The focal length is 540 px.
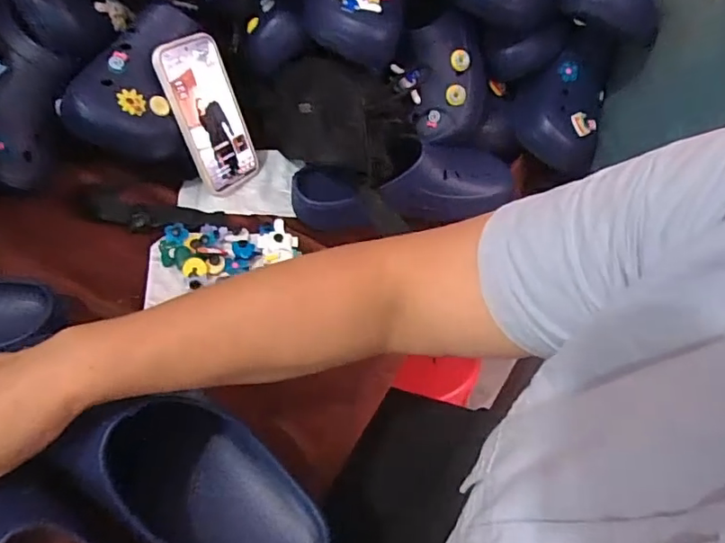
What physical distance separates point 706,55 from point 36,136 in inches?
27.20

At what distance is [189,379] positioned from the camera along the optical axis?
355 mm

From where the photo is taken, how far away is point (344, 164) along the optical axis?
0.618 metres

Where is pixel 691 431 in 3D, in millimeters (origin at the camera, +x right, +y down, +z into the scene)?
(115, 56, 189)

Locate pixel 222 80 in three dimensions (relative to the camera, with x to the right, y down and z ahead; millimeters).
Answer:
(-160, -219, 620)

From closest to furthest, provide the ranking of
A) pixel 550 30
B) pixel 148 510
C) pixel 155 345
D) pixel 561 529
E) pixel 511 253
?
pixel 561 529
pixel 511 253
pixel 155 345
pixel 148 510
pixel 550 30

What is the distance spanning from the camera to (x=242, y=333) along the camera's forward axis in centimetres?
35.7

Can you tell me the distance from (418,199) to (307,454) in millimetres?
303

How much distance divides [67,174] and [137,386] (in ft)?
1.231

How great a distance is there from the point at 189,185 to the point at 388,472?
1.303 ft

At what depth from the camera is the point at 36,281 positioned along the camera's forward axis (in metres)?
0.539

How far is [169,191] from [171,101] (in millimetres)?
111

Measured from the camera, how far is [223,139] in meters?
0.631

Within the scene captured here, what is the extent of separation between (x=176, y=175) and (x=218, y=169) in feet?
0.255

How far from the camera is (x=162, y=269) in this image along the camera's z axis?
1.861 ft

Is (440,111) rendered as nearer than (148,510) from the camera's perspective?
No

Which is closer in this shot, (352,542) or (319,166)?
(352,542)

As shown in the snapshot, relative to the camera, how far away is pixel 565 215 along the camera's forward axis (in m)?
0.277

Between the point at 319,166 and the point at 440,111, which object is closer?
the point at 319,166

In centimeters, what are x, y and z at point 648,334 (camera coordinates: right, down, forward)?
(12.0, 2.7, 22.8)

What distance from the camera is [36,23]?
54.9 centimetres

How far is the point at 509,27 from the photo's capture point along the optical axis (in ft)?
2.100

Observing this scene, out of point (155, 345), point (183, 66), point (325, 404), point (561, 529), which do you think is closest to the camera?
point (561, 529)
